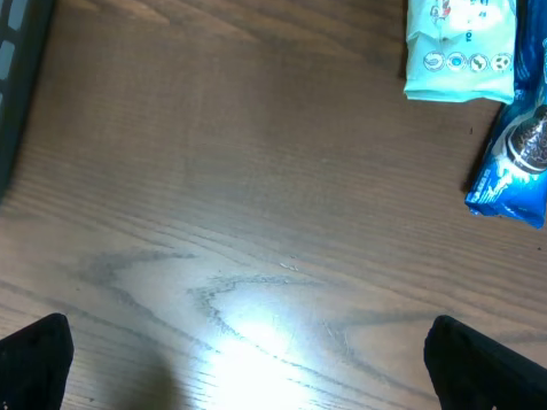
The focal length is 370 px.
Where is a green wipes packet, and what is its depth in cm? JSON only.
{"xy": [461, 26], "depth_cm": 26.1}
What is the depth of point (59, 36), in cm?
30.7
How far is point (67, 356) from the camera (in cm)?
10.1
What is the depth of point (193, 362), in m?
0.317
